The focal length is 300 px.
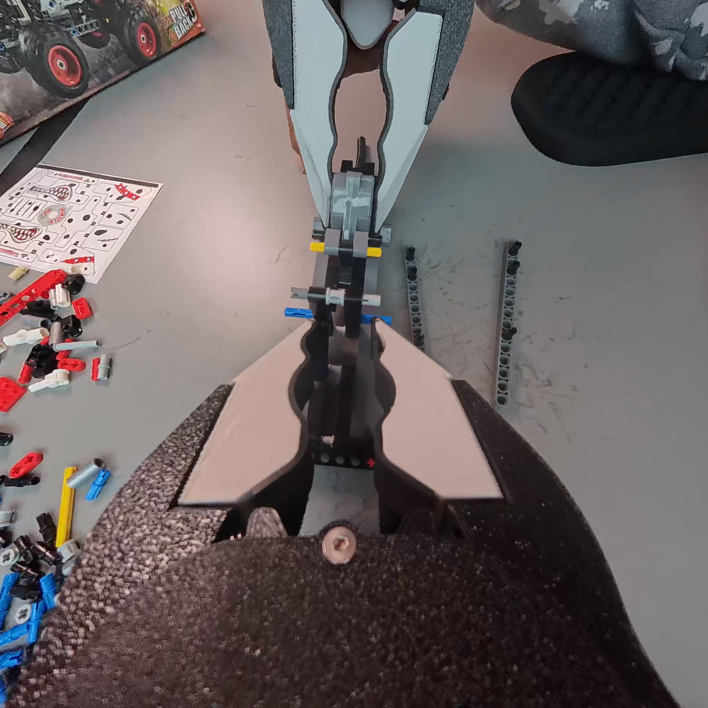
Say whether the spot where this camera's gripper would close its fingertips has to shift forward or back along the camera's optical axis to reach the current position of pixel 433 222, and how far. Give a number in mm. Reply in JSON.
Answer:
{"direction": "forward", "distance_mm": 73}

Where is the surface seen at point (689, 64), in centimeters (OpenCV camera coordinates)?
(25.4, -21.9, 22.5)

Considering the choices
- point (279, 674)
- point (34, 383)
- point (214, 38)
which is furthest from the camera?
point (214, 38)

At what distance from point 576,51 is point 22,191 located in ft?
1.653

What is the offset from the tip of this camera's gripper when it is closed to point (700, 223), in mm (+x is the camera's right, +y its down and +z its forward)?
(245, -78, 57)

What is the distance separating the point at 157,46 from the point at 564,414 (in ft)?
1.726

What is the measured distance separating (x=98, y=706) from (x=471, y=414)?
84 millimetres

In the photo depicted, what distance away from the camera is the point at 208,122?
0.289m

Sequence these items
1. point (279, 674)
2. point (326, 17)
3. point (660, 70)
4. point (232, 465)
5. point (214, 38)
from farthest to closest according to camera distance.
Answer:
point (214, 38), point (660, 70), point (326, 17), point (232, 465), point (279, 674)

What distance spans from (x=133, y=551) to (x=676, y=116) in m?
0.391

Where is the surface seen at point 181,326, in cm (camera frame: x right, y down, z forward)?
(-11.9, -1.9, 20.5)

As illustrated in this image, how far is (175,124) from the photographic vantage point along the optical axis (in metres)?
0.291

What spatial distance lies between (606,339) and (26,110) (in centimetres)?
53.4

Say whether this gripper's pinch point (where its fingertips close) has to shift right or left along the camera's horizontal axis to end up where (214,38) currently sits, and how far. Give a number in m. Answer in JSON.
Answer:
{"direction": "left", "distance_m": 0.163}

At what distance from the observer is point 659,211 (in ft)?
0.708

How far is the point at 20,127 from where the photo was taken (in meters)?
0.291

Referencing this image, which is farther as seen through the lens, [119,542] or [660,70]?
[660,70]

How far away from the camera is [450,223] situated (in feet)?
0.738

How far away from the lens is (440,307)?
0.651ft

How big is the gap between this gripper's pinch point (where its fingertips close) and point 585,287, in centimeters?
16.2

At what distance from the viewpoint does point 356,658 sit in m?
0.040

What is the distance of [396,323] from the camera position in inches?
7.73

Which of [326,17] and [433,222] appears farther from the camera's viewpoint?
[433,222]

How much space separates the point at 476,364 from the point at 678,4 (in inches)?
10.91

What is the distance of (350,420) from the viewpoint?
170mm

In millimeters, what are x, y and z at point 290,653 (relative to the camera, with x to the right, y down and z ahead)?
(-9, 41, 40)

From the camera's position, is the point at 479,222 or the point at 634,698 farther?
the point at 479,222
